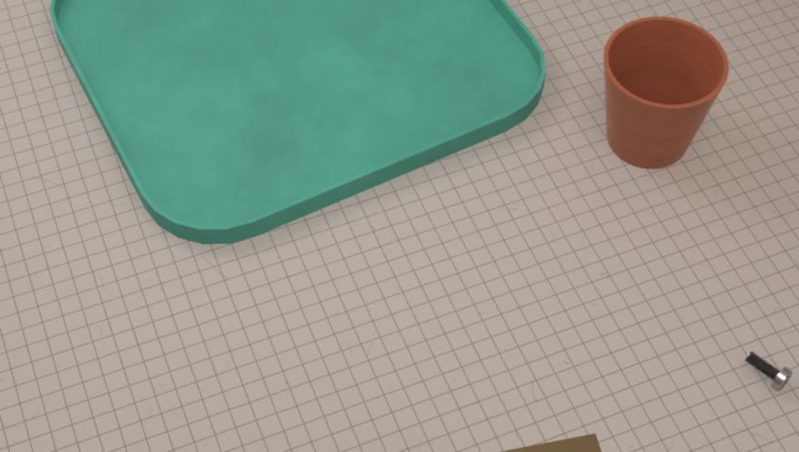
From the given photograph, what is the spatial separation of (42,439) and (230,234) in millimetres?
175

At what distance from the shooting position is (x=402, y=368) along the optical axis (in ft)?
2.630

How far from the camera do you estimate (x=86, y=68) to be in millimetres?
943

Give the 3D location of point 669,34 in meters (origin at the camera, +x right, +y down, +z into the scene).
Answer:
(0.182, -0.129, 0.876)

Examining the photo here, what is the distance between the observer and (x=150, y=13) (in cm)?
97.5

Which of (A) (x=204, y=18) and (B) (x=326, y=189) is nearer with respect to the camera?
(B) (x=326, y=189)

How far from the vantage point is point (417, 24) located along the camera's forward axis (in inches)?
38.13

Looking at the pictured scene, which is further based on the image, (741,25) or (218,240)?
(741,25)

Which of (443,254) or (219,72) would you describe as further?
(219,72)

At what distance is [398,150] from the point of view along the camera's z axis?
0.899 metres

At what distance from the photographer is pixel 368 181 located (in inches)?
34.47

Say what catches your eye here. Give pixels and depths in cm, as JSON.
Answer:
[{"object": "bolt", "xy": [770, 371], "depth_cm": 79.0}]

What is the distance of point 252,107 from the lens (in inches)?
36.25

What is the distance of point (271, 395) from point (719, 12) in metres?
0.455

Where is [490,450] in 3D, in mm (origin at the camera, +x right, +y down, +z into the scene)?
(54, 133, 770)

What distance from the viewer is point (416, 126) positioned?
0.911 metres

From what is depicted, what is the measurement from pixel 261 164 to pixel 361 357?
6.53 inches

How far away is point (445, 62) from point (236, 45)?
15.4 centimetres
